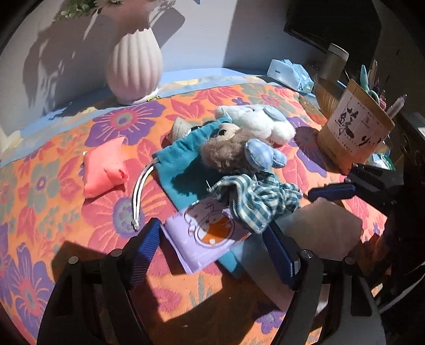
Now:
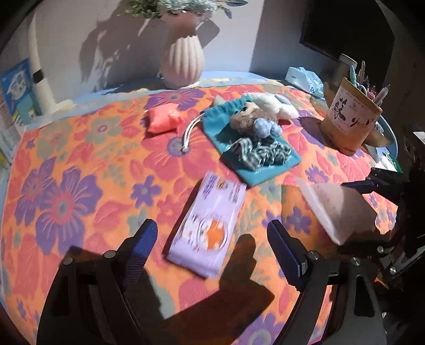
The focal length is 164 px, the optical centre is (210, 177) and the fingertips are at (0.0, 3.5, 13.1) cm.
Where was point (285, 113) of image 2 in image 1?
[279, 136]
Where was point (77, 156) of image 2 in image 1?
[23, 228]
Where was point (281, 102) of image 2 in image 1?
[273, 120]
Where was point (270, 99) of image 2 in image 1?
[258, 120]
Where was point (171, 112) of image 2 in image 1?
[110, 163]
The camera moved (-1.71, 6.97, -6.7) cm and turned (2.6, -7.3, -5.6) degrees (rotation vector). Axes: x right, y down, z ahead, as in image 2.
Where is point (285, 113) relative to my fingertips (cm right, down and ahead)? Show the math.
Same point in image 1: (279, 136)
Lens distortion: too large to triangulate
Depth by eye ≈ 21.4 cm
Right of the camera ≈ 11.1 cm
Down from the camera ≈ -9.6 cm
Offset = (right, down, depth) − fingertips = (11.1, -9.6, 21.4) − (0.0, 3.5, 13.1) = (11.1, -13.1, 8.3) cm
Between the fingers? no
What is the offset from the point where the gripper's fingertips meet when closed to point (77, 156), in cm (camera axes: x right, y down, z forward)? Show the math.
Same point in image 1: (23, 228)
Lens distortion: too large to triangulate
Depth by eye ≈ 16.9 cm
Right of the camera ≈ -18.4 cm
Down from the camera ≈ -2.9 cm
Offset = (right, down, depth) − fingertips = (-18.4, -2.9, 16.9) − (0.0, 3.5, 13.1) = (-18.4, -6.4, 3.8) cm
Between the fingers? no
